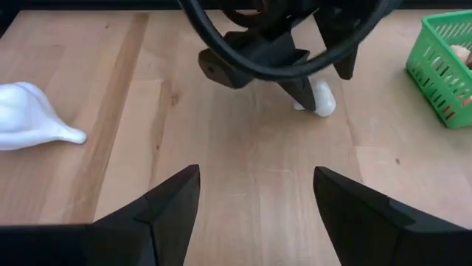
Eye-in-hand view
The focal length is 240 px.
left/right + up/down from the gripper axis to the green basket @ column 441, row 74 18.5 centimetres right and 2.8 centimetres up
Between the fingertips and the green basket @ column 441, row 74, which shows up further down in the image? the fingertips
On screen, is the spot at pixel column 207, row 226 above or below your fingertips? below
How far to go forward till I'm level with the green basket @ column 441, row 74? 13.9 centimetres
